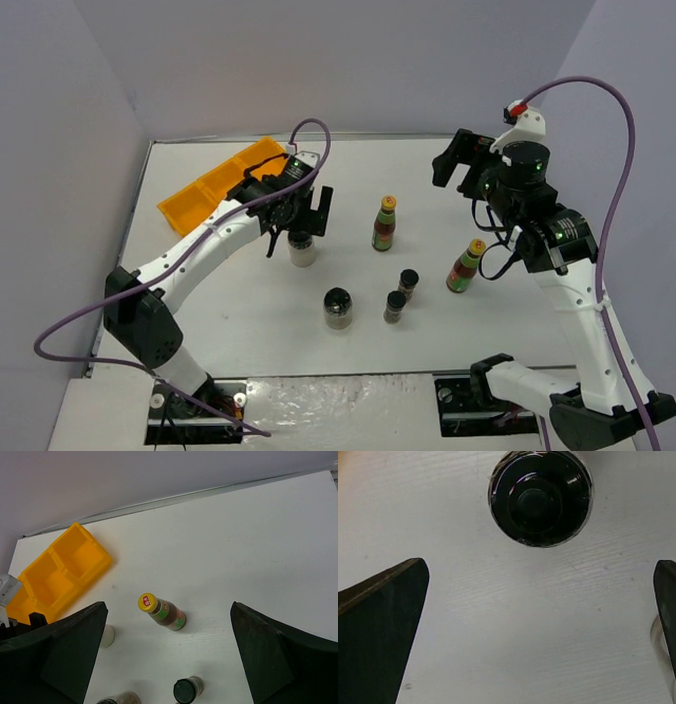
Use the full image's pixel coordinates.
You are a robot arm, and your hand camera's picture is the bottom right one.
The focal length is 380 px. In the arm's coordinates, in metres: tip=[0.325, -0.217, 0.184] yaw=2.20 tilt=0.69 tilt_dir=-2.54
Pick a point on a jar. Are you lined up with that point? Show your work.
Jar: pixel (540, 494)
Spot straight below the gripper: (542, 533)
Gap right in the picture ~ -0.001 m
Gap up in the picture ~ 0.022 m
Picture right, in the arm's axes = (cos(yaw), sin(yaw)) = (cos(2.20), sin(2.20)) = (-0.589, 0.808)
Picture up, in the arm's axes = (-sin(yaw), cos(yaw)) = (-0.808, -0.589)
Move = gap right * picture right + gap up * picture up = -0.001 * (-0.589, 0.808) + 0.022 * (-0.808, -0.589) = (-0.017, -0.014) m
Goal = tip + move = (0.325, -0.217) + (-0.017, -0.014) = (0.308, -0.231) m
Length of the move = sqrt((-0.017)**2 + (-0.014)**2) = 0.022 m
Lined up (within 0.02 m)? 0.022 >= 0.02, so no
